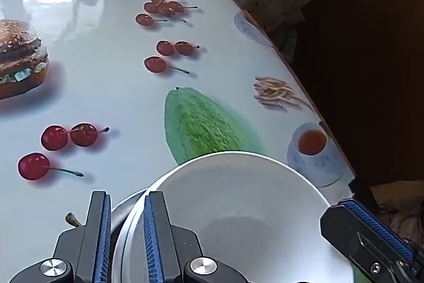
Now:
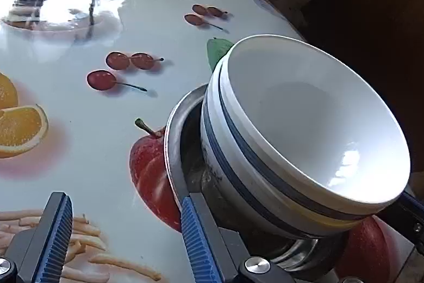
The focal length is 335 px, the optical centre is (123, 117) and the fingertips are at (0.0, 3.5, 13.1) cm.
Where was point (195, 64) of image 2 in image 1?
[146, 132]
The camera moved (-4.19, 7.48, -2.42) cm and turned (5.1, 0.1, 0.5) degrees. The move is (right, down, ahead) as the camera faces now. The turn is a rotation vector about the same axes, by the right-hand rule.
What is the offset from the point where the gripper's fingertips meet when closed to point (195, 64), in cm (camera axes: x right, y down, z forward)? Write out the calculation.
Match in image 1: (146, 132)
Lens distortion: small
With the camera's turn undone = (146, 132) rotated by (-5.1, -0.1, -0.5) degrees = (146, 162)
Disparity in y = 162 - 64 = 98 px
Pixels from centre = 162 - 117 = 45 px
Depth = (focal length * move down - pixels from centre * move ahead) / disparity = (335 * 7.48 - 45 * (-2.42)) / 98 = (2505.8 - (-108.9)) / 98 = 2614.7 / 98 = 26.7 cm
Right of the camera ≈ 5.9 cm
Down from the camera ≈ -4.3 cm
Offset = (right, down, depth) - fingertips = (5.9, -4.3, 26.7) - (0.0, 3.5, 13.1) = (5.9, -7.8, 13.6) cm
Between the fingers? no
